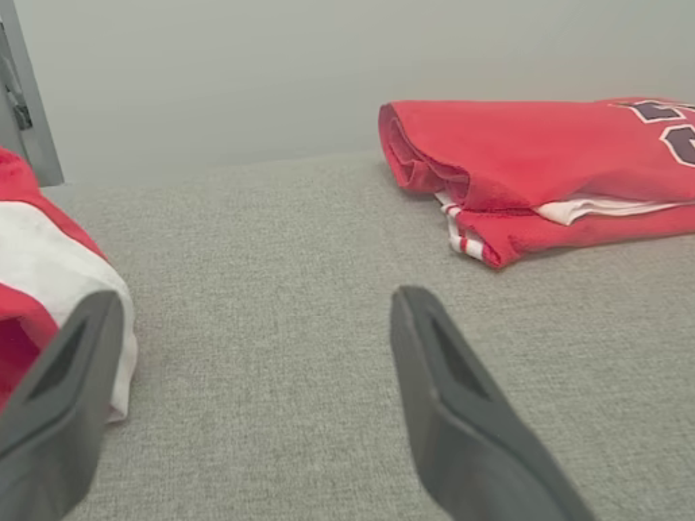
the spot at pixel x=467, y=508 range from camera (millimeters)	78
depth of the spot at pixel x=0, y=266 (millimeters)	201
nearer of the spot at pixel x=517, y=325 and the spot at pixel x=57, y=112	spot at pixel x=517, y=325
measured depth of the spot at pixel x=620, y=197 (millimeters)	368
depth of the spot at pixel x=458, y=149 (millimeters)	393
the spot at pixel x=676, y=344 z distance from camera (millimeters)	283
